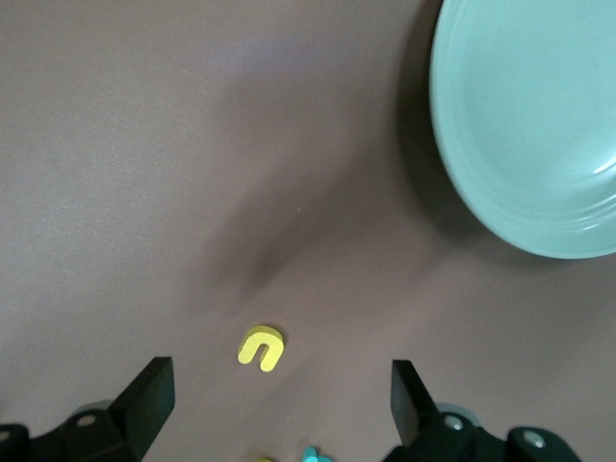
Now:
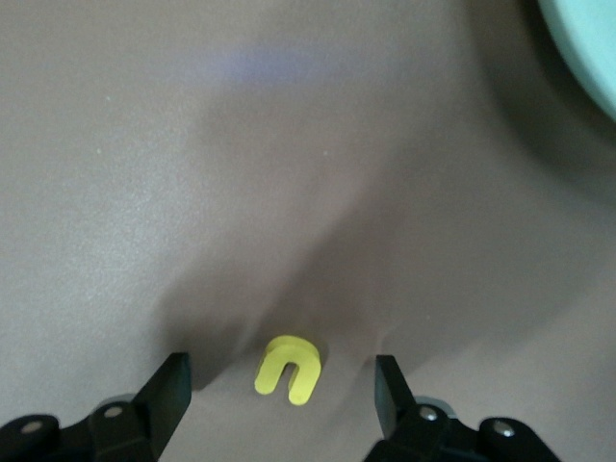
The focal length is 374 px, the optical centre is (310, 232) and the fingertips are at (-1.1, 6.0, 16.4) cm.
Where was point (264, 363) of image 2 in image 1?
[245, 343]
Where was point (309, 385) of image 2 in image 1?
[275, 359]
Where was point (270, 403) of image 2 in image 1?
[247, 370]
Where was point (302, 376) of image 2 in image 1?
[271, 353]
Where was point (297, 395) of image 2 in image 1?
[266, 365]
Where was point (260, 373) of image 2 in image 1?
[242, 350]
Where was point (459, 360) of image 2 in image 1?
[375, 345]
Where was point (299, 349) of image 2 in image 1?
[270, 335]
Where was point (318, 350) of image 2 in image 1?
[282, 336]
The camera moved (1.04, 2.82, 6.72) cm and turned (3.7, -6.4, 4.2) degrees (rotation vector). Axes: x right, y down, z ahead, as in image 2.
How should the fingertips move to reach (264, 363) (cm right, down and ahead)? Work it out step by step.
In image 1: (245, 343)
Lens distortion: small
Corrected for the turn = (245, 343) rotated by (-3.7, 6.4, -4.2) degrees = (296, 371)
Shift in x = 296 - 264 = 32 px
Pixels from centre = 296 - 310 = -14 px
Depth = (focal length * move right - pixels from centre * move ahead) / shift = (374 * 1.04 - (-14) * 6.72) / 32 = (388.96 - (-94.08)) / 32 = 483.04 / 32 = 15.1 cm
Right of the camera = (x - centre x) * depth / focal length = (264 - 310) * 15.1 / 374 = -1.9 cm
Down from the camera = (y - centre y) * depth / focal length = (363 - 232) * 15.1 / 374 = 5.3 cm
Offset = (right, down, depth) - fingertips = (-1.9, 5.3, 15.1) - (-1.1, 6.0, 16.4) = (-0.8, -0.7, -1.3) cm
Would closing now pinch that exact spot? yes
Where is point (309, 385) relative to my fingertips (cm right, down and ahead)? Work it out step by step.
In image 1: (275, 359)
Lens distortion: small
Corrected for the turn = (275, 359) rotated by (-3.7, 6.4, -4.2) degrees = (327, 387)
Shift in x = 327 - 309 = 18 px
Pixels from centre = 327 - 310 = 17 px
Depth = (focal length * move right - pixels from centre * move ahead) / shift = (374 * 1.04 - 17 * 6.72) / 18 = (388.96 - 114.24) / 18 = 274.72 / 18 = 15.3 cm
Right of the camera = (x - centre x) * depth / focal length = (309 - 310) * 15.3 / 374 = 0.0 cm
Down from the camera = (y - centre y) * depth / focal length = (385 - 232) * 15.3 / 374 = 6.3 cm
Offset = (right, down, depth) - fingertips = (0.0, 6.3, 15.3) - (-1.1, 6.0, 16.4) = (1.1, 0.3, -1.1) cm
Would closing now pinch that exact spot? yes
